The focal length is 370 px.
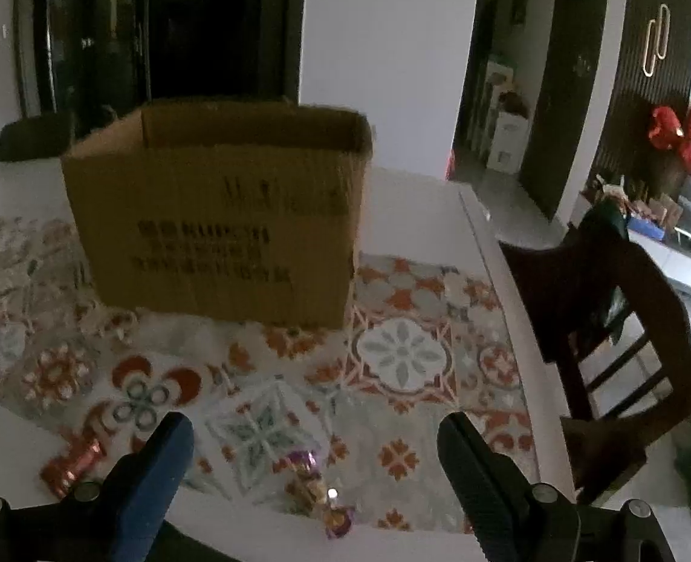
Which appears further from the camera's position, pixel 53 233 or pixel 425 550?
pixel 53 233

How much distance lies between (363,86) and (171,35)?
2.895ft

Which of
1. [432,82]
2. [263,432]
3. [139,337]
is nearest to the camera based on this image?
[263,432]

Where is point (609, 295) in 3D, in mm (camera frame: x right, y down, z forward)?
(401, 12, 462)

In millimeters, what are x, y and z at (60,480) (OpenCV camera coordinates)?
(-170, 117, 151)

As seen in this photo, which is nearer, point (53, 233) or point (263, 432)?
point (263, 432)

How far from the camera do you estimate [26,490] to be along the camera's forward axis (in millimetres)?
146

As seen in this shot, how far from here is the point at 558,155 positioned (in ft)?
7.904

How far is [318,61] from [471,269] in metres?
1.120

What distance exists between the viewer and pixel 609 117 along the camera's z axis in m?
1.719

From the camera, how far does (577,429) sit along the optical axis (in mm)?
283

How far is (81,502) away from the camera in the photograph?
2.20 inches

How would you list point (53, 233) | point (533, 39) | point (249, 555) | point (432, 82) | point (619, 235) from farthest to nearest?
1. point (533, 39)
2. point (432, 82)
3. point (619, 235)
4. point (53, 233)
5. point (249, 555)

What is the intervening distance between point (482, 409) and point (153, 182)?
28.7cm

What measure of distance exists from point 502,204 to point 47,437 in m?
2.890

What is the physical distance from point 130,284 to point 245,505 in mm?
205

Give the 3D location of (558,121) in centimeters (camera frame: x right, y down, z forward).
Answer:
(169.2, -127.6, 240.2)

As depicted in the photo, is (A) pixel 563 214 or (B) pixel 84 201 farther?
(A) pixel 563 214

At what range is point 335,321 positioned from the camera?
299 millimetres

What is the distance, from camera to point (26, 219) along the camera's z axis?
42.5 cm

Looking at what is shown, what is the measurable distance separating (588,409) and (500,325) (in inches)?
8.11

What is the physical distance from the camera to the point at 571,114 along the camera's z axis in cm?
220.8

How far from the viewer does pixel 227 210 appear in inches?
9.30
